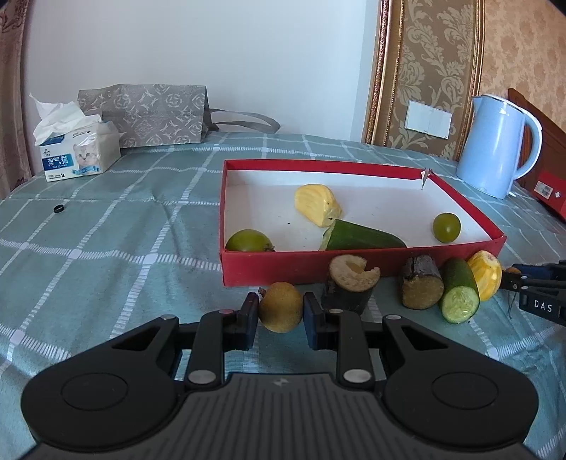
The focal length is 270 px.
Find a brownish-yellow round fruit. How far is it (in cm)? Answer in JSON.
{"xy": [280, 306], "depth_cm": 13.4}
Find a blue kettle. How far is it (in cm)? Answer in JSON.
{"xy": [499, 145], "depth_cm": 42.4}
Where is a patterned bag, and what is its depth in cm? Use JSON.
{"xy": [149, 113], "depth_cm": 43.3}
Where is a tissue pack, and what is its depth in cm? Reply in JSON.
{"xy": [74, 149], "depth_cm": 31.5}
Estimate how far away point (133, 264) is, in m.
0.20
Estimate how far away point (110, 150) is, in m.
0.38
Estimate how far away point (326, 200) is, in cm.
25.2
